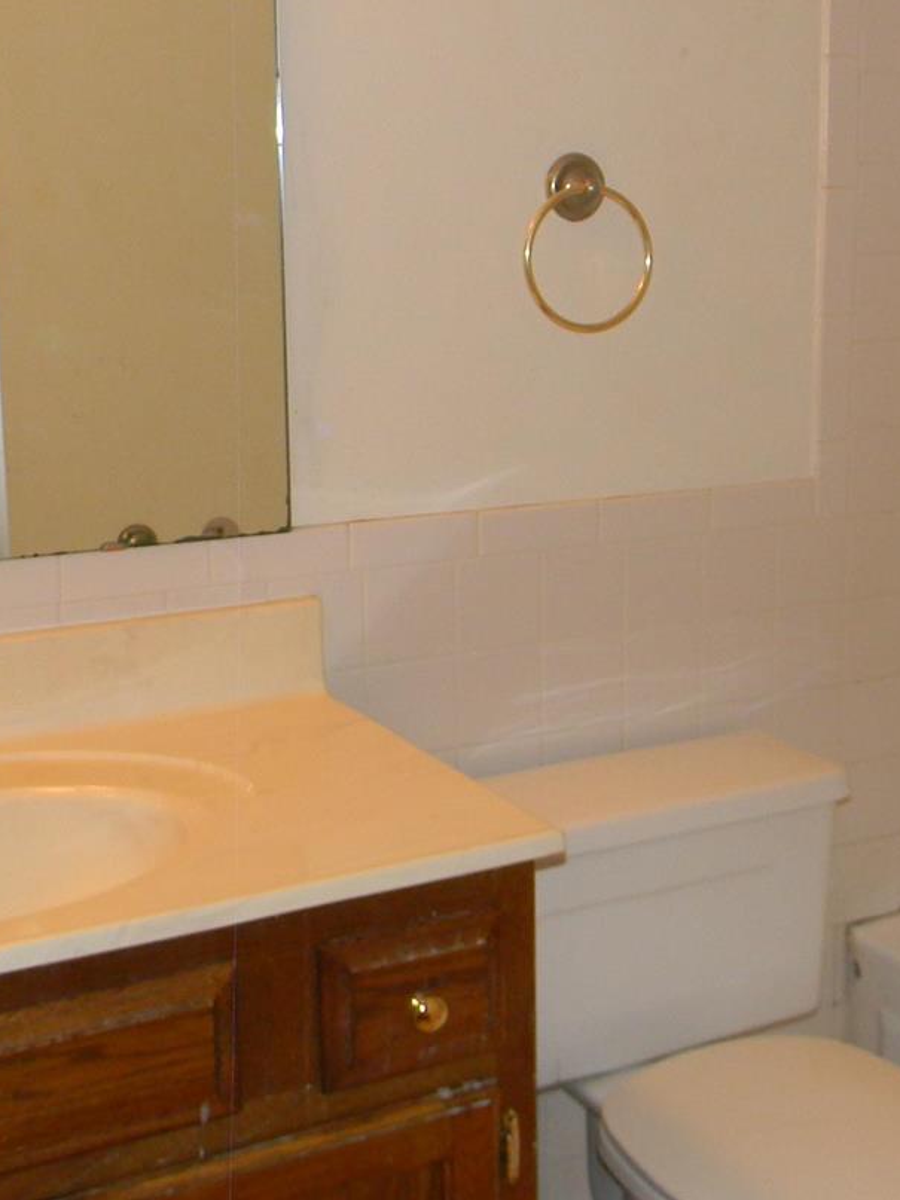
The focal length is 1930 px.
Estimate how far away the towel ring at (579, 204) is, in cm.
212.0
